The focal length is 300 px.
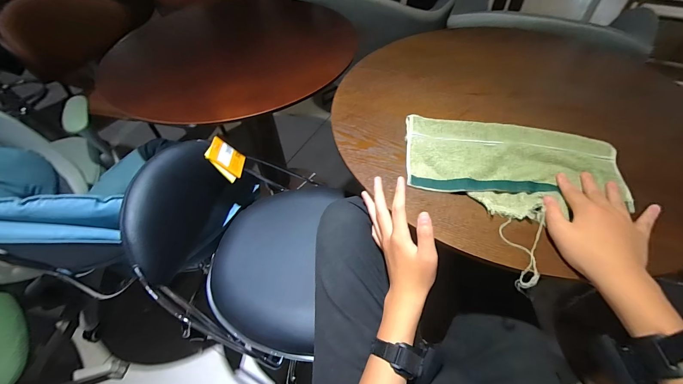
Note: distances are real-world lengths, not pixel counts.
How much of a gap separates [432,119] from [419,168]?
116 millimetres

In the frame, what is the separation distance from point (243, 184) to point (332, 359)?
1.623 ft

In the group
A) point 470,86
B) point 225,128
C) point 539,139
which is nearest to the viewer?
point 539,139

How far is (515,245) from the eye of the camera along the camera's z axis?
15.40 inches

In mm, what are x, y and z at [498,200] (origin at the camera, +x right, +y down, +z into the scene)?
(232, 13, 436)

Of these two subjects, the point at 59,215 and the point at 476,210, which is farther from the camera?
the point at 59,215

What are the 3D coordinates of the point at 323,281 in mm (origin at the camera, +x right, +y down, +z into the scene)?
(-28, 140, 462)

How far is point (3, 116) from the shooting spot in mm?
563

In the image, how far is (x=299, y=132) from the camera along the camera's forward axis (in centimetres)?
178.1

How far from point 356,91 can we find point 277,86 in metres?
0.336

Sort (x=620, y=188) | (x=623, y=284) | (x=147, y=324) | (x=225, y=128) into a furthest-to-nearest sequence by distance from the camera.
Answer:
1. (x=225, y=128)
2. (x=147, y=324)
3. (x=620, y=188)
4. (x=623, y=284)

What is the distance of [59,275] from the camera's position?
1.990ft

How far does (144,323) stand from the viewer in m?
1.235

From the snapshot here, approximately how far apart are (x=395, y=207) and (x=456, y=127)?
228 millimetres

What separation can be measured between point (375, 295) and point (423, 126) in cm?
30.5

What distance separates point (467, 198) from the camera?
17.42 inches

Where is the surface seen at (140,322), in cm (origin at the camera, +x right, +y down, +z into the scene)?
(-82.8, 53.8, 121.9)

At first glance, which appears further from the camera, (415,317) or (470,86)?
(470,86)

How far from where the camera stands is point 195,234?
0.634 metres

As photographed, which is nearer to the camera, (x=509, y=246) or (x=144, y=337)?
(x=509, y=246)

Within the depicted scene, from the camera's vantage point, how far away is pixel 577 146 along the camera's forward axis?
1.616 ft

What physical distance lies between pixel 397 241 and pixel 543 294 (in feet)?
1.066

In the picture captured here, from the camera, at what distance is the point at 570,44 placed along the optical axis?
2.590 feet
